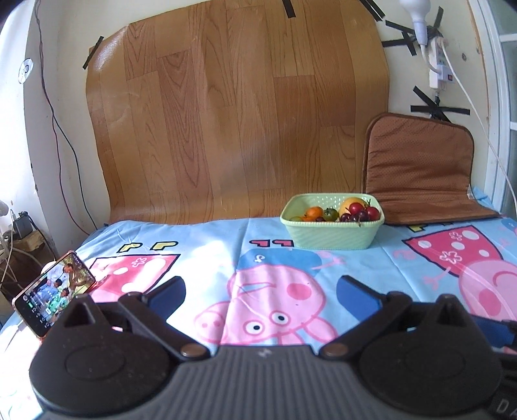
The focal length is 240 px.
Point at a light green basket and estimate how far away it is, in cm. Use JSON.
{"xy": [309, 235], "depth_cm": 37.7}
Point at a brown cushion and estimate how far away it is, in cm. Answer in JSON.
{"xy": [417, 166], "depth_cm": 51.3}
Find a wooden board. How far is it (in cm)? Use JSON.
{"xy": [223, 108], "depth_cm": 49.0}
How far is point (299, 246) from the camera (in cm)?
40.4
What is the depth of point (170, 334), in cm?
6.6
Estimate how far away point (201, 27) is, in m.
0.401
